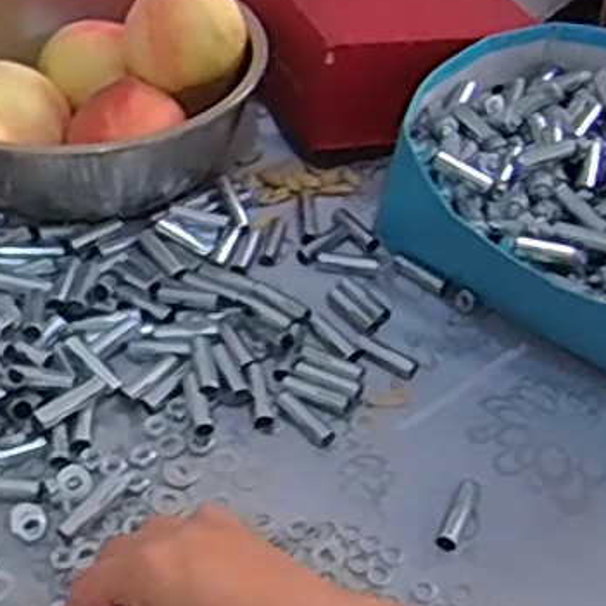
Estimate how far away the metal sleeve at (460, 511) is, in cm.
53.6
